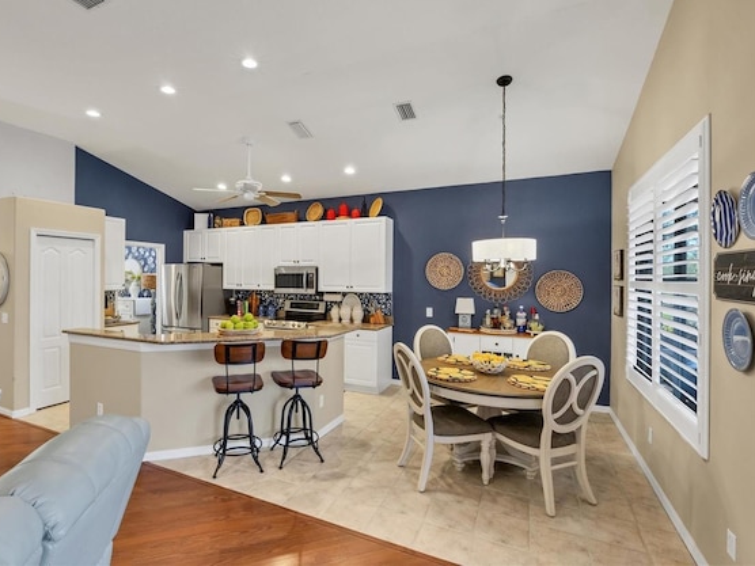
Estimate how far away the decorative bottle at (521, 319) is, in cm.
513.3
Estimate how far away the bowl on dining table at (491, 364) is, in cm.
348.8
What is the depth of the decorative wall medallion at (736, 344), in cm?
188.3
